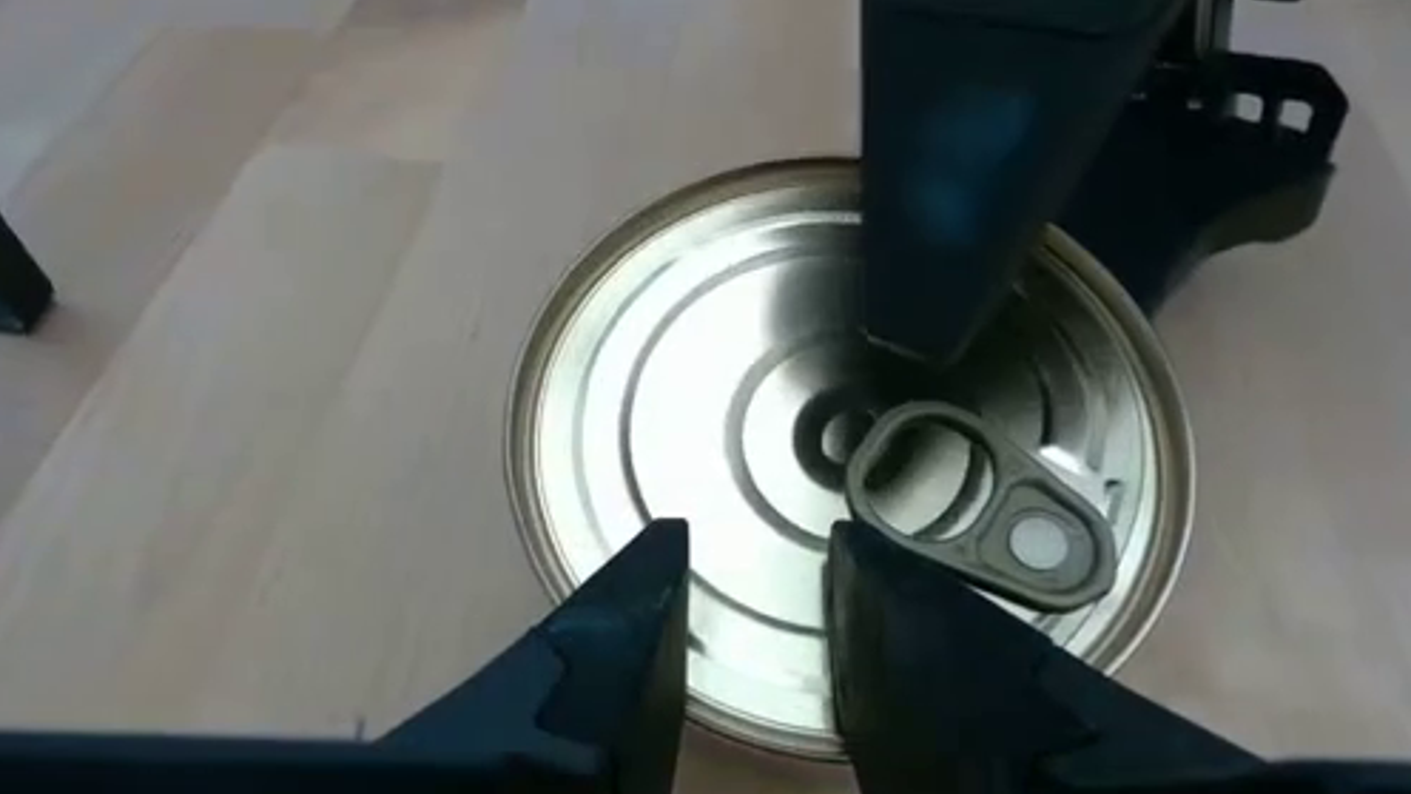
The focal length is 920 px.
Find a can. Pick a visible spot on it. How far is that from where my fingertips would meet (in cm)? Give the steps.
Where the fingertips would meet: at (756, 569), depth ≈ 11.0 cm
Can: at (704, 388), depth ≈ 12.2 cm
Ahead = object depth - fingertip depth = 12.2 - 11.0 = 1.2 cm
Right of the fingertips ≈ -0.6 cm
Down from the fingertips ≈ -2.2 cm
Total distance = sqrt(ahead^2 + right^2 + down^2) = sqrt(1.2^2 + (-0.6)^2 + (-2.2)^2) = 2.6 cm
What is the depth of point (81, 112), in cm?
19.3
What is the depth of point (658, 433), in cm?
11.9
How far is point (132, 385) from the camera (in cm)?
14.9
